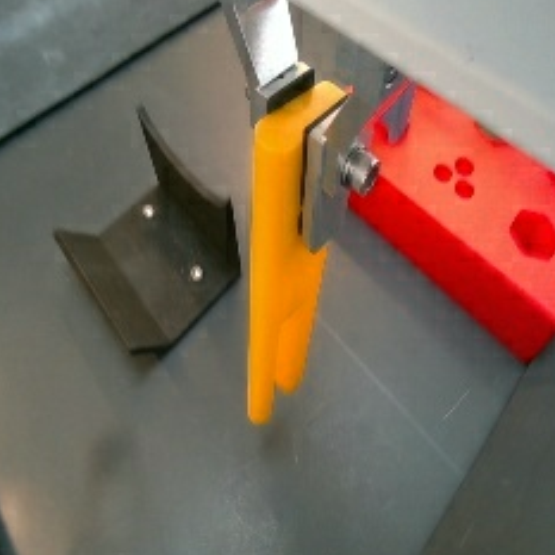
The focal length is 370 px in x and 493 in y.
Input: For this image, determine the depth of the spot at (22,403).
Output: 28.7 centimeters.
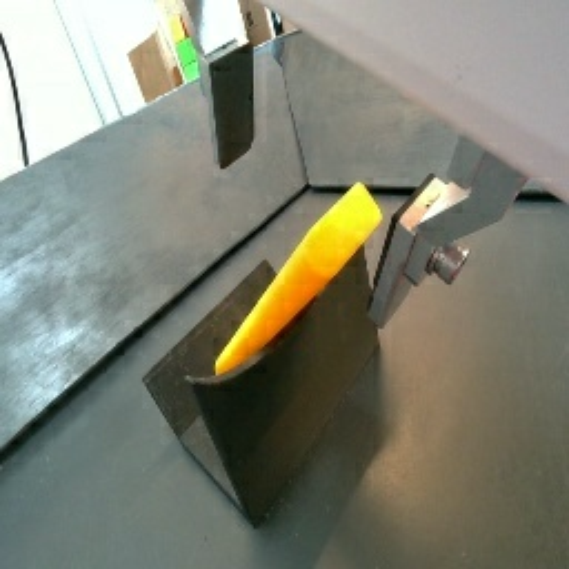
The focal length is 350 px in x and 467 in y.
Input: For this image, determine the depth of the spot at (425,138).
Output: 36.1 centimeters.
